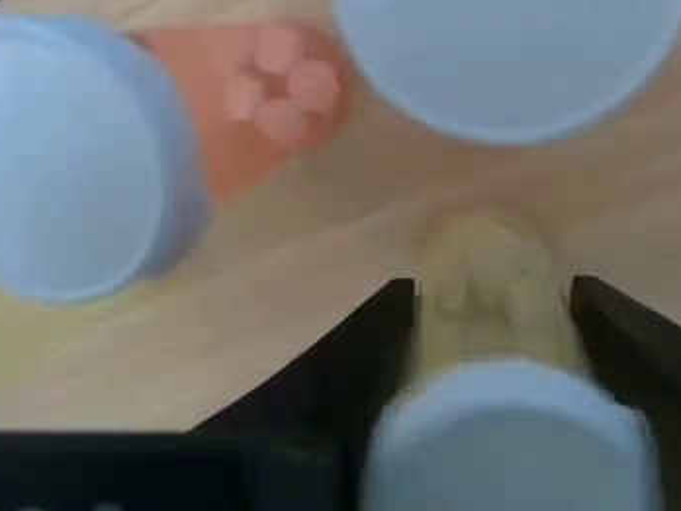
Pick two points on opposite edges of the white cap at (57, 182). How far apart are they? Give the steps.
Real size: about 2.4 cm
Edge pixels: (27, 19), (80, 300)
Size in the image = sqrt((80 - 27)^2 + (300 - 19)^2) = 286 px
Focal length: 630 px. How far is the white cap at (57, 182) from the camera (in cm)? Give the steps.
Distance from the camera = focal length * real size / size in the image = 630 * 2.4 / 286 = 5.3 cm
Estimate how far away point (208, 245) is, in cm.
12.1
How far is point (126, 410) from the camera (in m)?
0.138
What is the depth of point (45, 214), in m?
0.054
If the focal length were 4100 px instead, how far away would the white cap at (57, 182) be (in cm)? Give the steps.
Distance from the camera = focal length * real size / size in the image = 4100 * 2.4 / 286 = 34.4 cm
